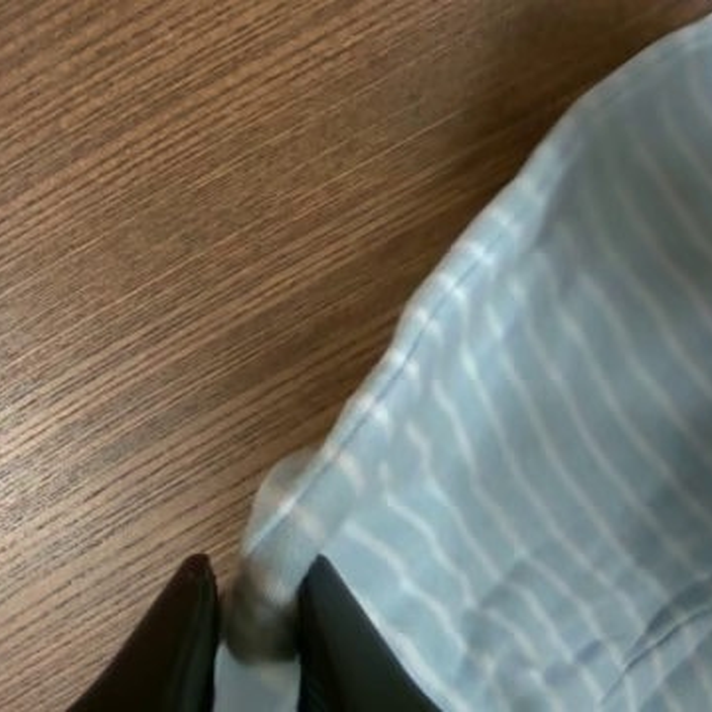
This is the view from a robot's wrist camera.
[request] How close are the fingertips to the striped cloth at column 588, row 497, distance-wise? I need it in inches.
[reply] 3.6
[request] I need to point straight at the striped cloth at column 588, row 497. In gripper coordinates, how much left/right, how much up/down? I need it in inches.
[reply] 3.0 to the right, then 0.9 down
